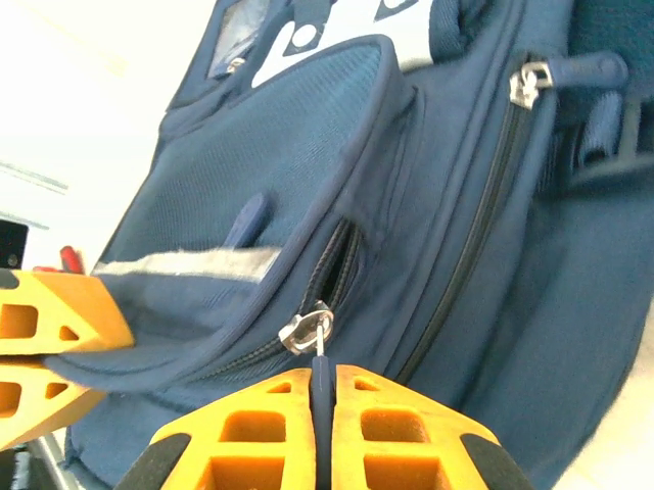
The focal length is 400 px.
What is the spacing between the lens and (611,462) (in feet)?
0.523

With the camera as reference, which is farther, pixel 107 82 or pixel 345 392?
pixel 107 82

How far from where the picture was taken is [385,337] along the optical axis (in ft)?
0.421

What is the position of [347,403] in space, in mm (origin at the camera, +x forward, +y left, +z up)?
(73, -3, -29)

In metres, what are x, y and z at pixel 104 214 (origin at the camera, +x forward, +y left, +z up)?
(0.524, 0.296, 0.038)

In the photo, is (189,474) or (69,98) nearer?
(189,474)

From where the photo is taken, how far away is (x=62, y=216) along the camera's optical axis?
618 millimetres

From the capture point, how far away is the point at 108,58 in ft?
2.188

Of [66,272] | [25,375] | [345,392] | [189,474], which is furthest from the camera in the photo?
[66,272]

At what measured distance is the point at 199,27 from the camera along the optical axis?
527mm

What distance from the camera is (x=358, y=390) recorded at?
81 mm

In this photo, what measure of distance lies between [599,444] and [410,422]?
0.469 ft

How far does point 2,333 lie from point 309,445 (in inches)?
4.64

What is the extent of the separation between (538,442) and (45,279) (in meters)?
0.186

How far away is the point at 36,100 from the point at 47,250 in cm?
23.5

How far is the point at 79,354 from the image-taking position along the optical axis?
12.3 centimetres

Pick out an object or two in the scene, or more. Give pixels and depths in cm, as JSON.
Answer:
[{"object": "silver slider", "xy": [306, 334], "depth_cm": 10.8}]

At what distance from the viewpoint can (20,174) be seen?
2.057 ft
